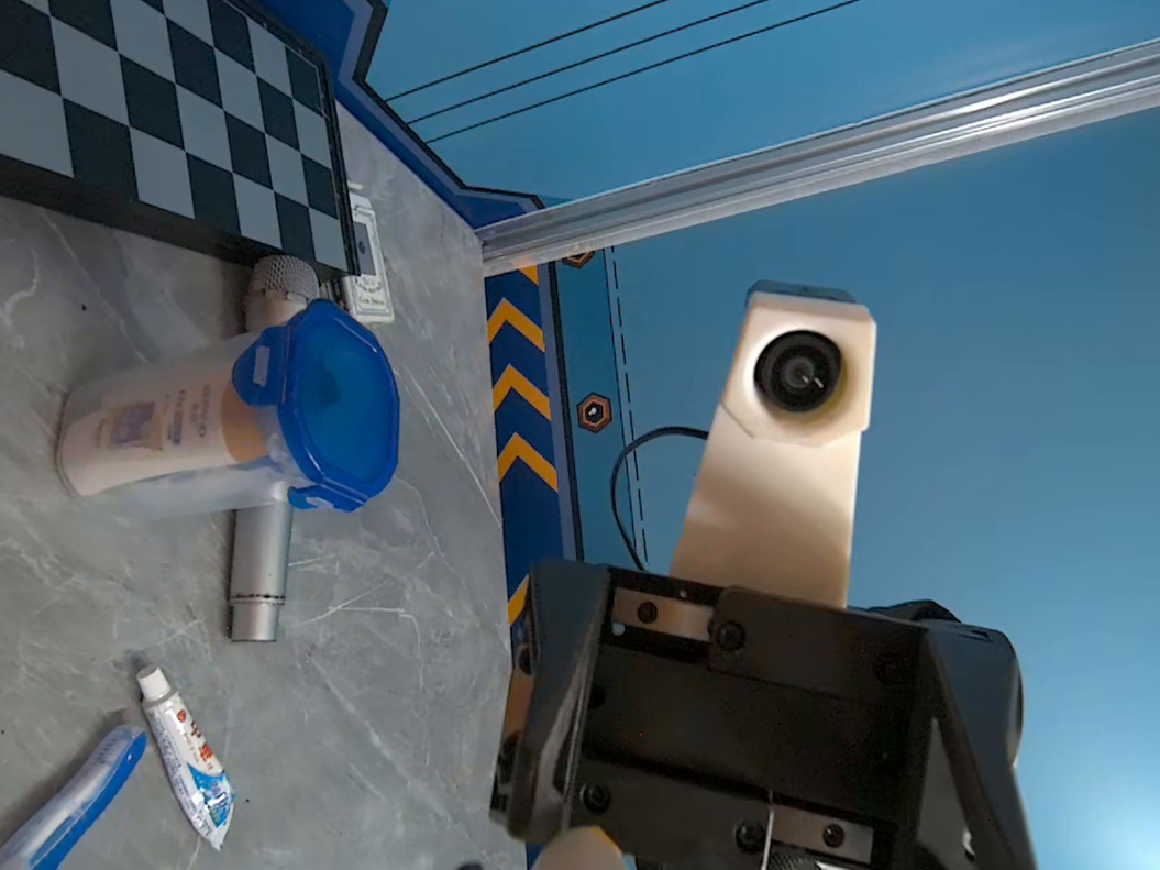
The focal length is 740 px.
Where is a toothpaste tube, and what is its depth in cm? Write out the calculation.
Location: (191, 763)
Opposite edges: (154, 666), (222, 840)
Size in the image = sqrt((222 - 154)**2 + (840 - 666)**2) = 187 px
Real size ~ 10.3 cm
Depth = focal length * real size / size in the image = 740 * 10.3 / 187 = 40.8 cm
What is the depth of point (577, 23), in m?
0.614
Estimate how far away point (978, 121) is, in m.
0.764
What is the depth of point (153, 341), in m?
0.421
